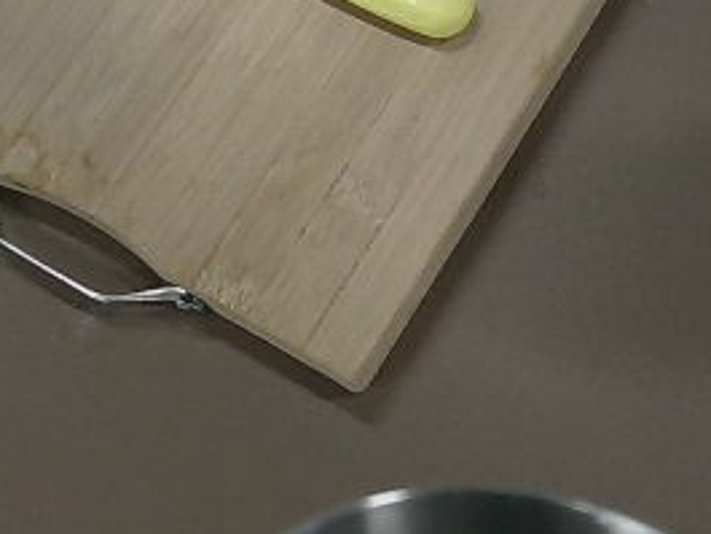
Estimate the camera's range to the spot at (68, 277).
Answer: About 17.2 in.
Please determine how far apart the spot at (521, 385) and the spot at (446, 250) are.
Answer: About 1.9 in.
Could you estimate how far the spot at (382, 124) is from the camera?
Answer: About 16.5 in.
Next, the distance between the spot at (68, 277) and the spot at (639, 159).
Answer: About 7.9 in.
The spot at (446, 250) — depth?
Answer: About 16.0 in.
